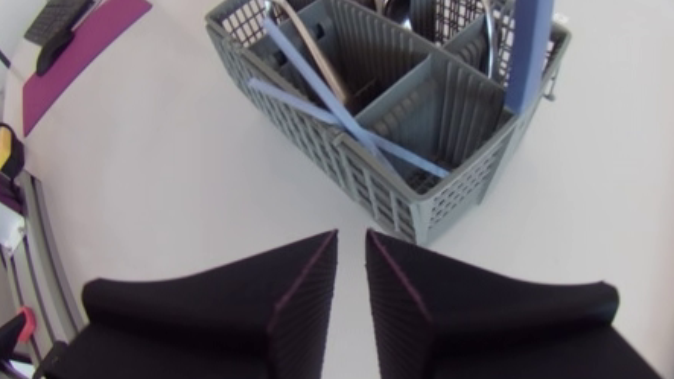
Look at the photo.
**Question:** Could you check if point x=476, y=239 is closer to the camera than 50 cm? Format: JSON
**Answer:** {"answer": true}

**Question:** What's the camera's distance to point x=353, y=352 (cm)? A rough figure will do. Format: JSON
**Answer:** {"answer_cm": 22}

**Question:** Which is closer: point x=429, y=26, point x=146, y=116? Format: JSON
**Answer:** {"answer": "point x=429, y=26"}

**Question:** Depth comparison between point x=73, y=178 and point x=239, y=49: which is farther? Format: JSON
**Answer:** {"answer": "point x=73, y=178"}

